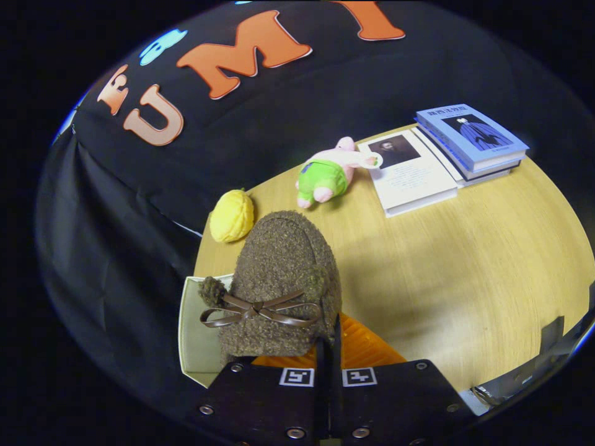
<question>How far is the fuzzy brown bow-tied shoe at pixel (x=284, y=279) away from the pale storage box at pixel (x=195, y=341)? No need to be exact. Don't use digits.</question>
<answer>thirty-seven centimetres</answer>
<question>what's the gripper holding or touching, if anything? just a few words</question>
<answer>looks like a fuzzy brown shoe</answer>
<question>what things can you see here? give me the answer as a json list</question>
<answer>["fuzzy brown shoe with a bow", "pale box", "yellow ball-like object", "pink and green stuffed toy", "books", "wooden table", "black curtain", "orange letters", "orange gripper fingers"]</answer>
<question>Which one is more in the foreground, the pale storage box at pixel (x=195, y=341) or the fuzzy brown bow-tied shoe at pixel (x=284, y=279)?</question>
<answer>the fuzzy brown bow-tied shoe</answer>
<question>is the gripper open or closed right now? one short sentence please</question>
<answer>it's hard to tell because its fingers are partly hidden.</answer>
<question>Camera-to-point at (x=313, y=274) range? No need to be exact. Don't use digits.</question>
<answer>thirteen centimetres</answer>
